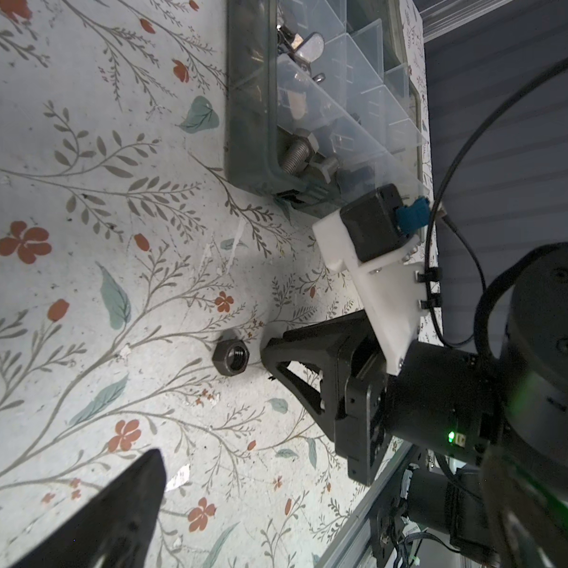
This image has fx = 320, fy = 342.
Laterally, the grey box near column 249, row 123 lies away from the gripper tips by 43 mm left.
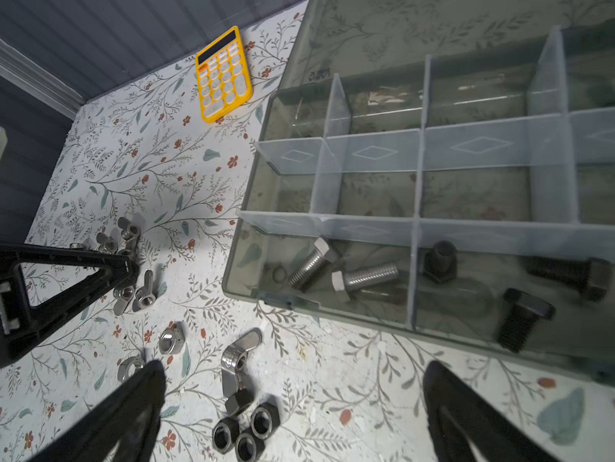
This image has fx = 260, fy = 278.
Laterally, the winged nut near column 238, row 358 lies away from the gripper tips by 48 mm left.
